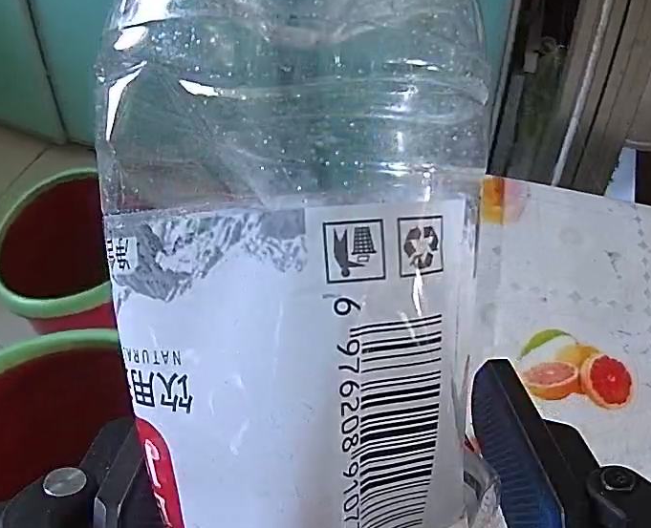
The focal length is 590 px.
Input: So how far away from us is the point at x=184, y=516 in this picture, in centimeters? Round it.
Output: 8 centimeters
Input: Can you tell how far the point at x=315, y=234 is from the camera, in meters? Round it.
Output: 0.07 meters
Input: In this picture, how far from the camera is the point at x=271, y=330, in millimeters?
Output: 72 millimeters
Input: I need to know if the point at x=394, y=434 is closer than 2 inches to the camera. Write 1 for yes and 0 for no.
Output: 0
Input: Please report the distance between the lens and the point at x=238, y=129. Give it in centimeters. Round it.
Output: 7 centimeters
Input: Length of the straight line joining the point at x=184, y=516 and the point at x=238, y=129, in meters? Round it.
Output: 0.06 meters
